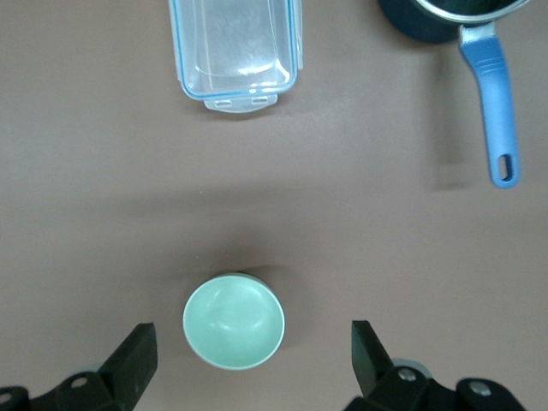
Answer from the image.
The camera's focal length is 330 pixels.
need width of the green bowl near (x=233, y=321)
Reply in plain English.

Best guess: 134 mm.

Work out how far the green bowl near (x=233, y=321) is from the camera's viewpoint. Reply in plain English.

It's about 477 mm away.

